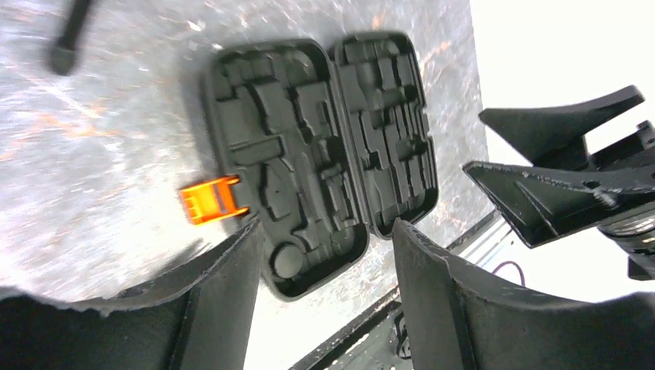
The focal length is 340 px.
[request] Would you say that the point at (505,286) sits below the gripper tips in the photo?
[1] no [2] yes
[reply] 2
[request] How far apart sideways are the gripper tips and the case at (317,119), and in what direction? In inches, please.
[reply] 0.6 in to the left
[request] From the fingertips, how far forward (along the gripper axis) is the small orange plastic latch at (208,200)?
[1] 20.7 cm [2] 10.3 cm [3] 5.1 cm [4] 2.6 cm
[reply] 2
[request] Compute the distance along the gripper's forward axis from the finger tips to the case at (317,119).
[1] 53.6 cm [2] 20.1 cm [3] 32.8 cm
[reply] 2
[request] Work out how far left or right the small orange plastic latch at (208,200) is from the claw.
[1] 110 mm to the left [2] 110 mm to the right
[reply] 1
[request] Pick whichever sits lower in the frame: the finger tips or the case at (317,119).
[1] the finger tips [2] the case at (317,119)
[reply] 1
